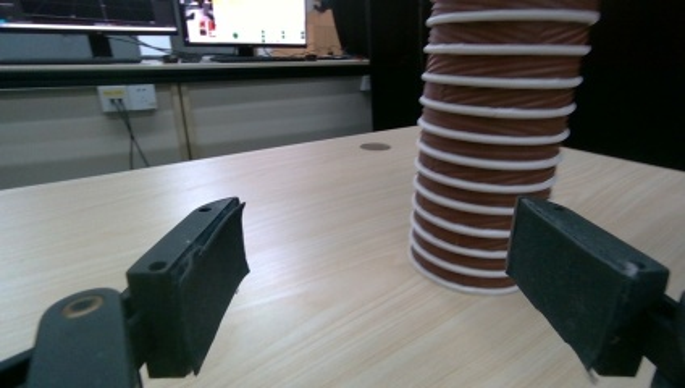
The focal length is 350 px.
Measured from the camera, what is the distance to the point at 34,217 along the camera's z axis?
0.323 metres

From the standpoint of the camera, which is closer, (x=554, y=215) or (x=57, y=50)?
(x=554, y=215)

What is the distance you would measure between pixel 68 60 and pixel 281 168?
1283 millimetres

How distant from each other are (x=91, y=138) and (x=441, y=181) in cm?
135.5

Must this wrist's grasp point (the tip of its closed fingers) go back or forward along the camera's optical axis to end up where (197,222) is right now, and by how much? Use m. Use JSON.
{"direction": "back", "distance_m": 0.031}

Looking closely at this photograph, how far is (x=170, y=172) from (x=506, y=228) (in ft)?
1.306

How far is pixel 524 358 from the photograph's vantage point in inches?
6.90

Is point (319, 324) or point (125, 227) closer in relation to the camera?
point (319, 324)

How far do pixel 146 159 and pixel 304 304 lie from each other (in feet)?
4.322

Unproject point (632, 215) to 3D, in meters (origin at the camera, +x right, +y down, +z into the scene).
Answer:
(0.273, 0.020, 0.328)

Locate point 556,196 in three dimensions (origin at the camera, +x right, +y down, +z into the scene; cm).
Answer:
(22.9, 0.2, 37.4)

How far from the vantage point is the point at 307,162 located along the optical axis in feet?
1.578

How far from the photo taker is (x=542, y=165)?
191 mm

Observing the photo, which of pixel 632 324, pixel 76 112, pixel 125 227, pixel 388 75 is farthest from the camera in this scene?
pixel 388 75

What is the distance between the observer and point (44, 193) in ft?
1.223

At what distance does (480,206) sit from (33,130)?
1402 millimetres

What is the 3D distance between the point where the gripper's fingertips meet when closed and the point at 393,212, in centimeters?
22.7

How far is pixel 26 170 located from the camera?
3.692 ft

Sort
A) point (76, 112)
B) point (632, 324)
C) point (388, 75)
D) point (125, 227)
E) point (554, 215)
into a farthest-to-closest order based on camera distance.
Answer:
1. point (388, 75)
2. point (76, 112)
3. point (125, 227)
4. point (554, 215)
5. point (632, 324)

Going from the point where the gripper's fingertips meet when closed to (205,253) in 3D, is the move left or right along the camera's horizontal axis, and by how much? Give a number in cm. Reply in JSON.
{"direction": "left", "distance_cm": 3.9}

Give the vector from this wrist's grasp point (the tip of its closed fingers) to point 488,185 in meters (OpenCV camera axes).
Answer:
(0.072, -0.013, 0.081)

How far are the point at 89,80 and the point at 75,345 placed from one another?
1334 mm

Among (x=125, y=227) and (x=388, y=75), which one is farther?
(x=388, y=75)

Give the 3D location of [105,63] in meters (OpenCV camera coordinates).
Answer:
(-0.811, -0.447, 1.190)

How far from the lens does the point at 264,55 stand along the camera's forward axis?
1.784 m

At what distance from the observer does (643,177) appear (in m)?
0.431

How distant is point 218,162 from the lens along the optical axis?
0.477 m
